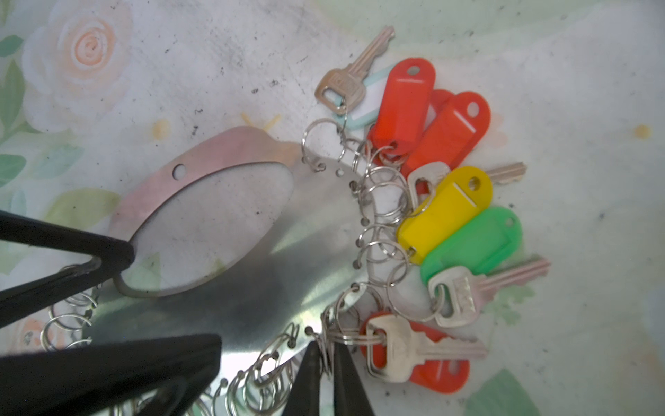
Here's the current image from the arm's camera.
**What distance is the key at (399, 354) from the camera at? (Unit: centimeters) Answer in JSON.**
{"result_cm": 10.2}

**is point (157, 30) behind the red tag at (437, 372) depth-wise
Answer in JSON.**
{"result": true}

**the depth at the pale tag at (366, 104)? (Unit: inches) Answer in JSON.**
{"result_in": 4.8}

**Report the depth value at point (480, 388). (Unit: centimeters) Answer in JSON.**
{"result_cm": 10.1}

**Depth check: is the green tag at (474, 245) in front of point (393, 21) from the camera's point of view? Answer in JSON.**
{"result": true}

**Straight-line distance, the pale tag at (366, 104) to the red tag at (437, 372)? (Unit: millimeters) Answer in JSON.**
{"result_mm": 124}

